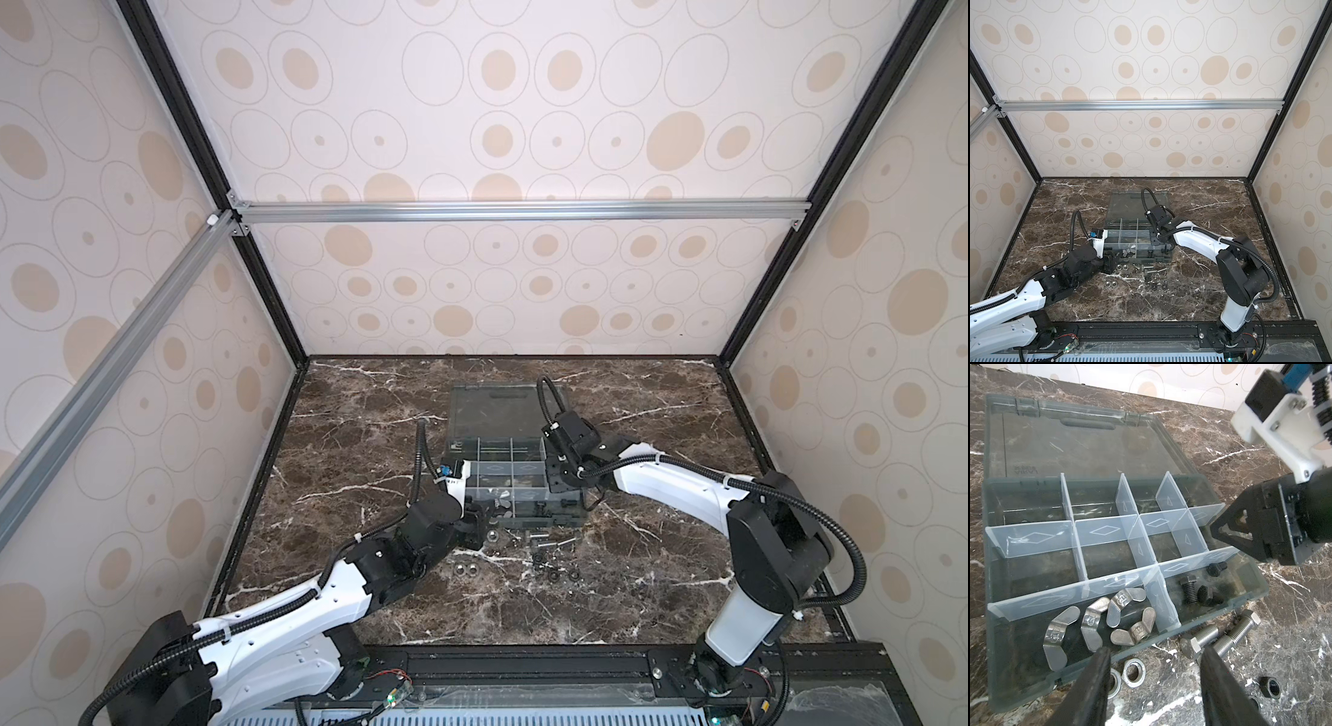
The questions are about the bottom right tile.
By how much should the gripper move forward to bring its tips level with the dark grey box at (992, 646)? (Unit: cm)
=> 4.3 centimetres
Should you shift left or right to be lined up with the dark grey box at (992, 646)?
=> left
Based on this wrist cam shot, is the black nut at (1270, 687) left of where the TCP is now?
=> no
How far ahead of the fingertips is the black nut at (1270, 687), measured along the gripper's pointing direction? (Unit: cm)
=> 8.8 centimetres
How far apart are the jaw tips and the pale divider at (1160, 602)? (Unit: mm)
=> 130 millimetres
